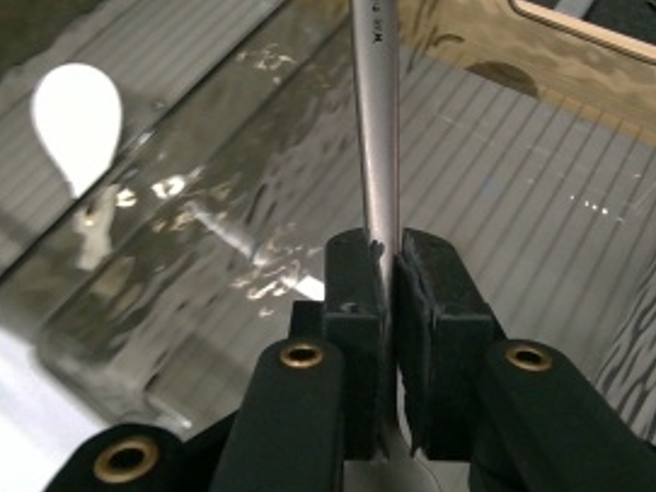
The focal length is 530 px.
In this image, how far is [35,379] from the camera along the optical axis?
222 mm

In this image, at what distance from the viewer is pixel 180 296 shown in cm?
20.6

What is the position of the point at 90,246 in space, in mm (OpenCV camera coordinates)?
(-83, 0, 183)

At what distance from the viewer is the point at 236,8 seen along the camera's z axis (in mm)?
323

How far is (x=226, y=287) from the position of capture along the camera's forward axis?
0.767 feet

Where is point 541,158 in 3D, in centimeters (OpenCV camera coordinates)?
(10.6, -4.3, 25.9)

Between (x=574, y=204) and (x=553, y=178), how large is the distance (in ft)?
0.055

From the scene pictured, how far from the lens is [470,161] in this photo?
10.25 inches

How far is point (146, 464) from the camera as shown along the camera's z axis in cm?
5.7

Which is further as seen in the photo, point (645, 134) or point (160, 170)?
point (645, 134)

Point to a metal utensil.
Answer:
(373, 124)

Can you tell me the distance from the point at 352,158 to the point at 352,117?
0.020 m

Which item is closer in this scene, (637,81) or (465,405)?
(465,405)

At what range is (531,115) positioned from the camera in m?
0.272

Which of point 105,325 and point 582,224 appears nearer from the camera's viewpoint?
point 105,325

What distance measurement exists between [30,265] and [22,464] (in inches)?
3.71

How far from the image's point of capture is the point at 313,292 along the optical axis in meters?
0.232

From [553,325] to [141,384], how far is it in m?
0.172
